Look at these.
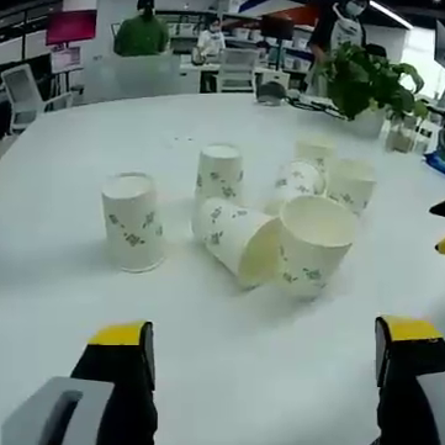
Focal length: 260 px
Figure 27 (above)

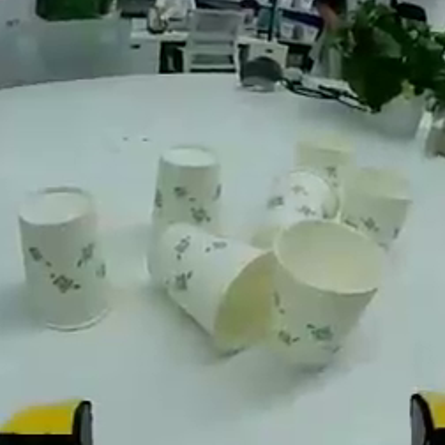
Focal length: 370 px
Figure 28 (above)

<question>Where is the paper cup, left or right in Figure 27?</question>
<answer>right</answer>
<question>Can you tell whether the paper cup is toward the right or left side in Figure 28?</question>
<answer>right</answer>
